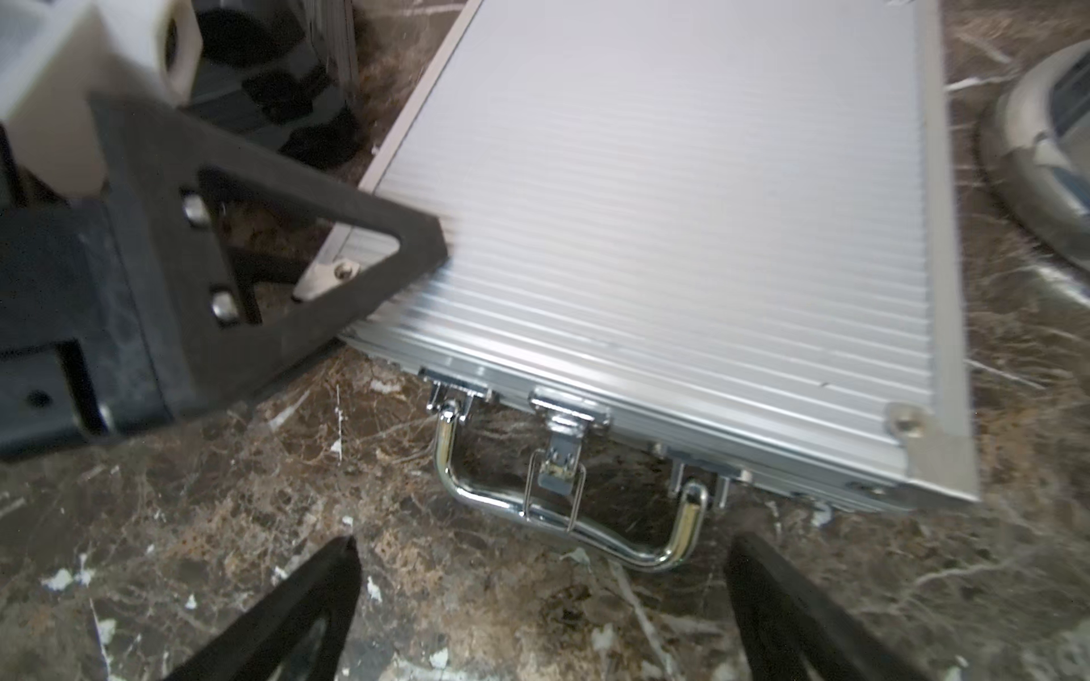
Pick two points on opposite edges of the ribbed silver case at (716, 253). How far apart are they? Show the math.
True size ≈ 15.9 cm
Opposite edges: (451, 253), (958, 253)
Size in the image = 958 − 451 = 507 px
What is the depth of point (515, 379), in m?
0.122
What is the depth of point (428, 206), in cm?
14.5
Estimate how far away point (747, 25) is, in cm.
16.3
